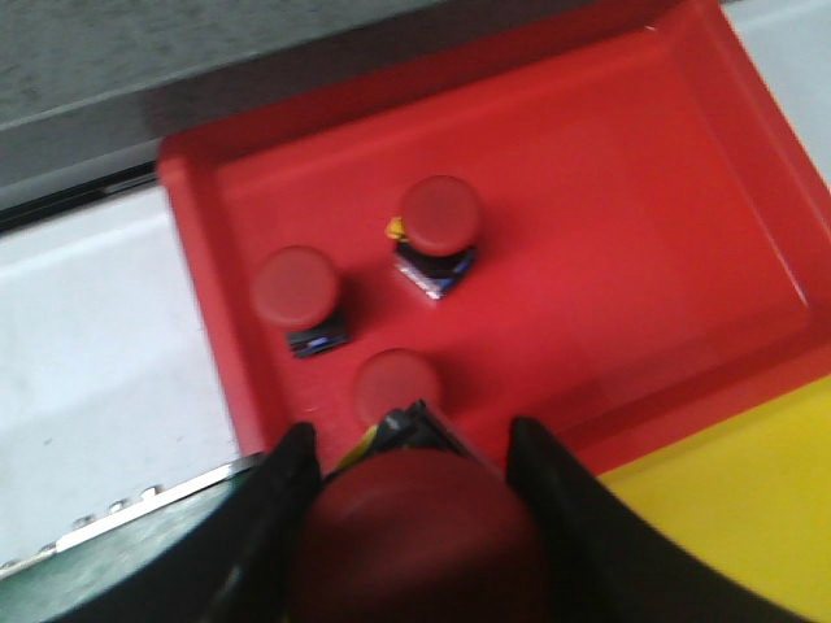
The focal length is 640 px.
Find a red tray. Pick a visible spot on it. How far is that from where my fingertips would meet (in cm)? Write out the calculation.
Where the fingertips would meet: at (427, 472), depth ≈ 11.7 cm
Red tray: at (644, 295), depth ≈ 35.6 cm
Ahead = object depth - fingertip depth = 35.6 - 11.7 = 23.9 cm
Right of the fingertips ≈ 12.7 cm
Down from the fingertips ≈ -3.3 cm
Total distance = √(ahead² + right² + down²) = √(23.9² + 12.7² + (-3.3)²) = 27.3 cm
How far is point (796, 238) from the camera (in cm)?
35.5
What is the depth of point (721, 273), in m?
0.361
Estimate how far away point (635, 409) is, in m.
0.329
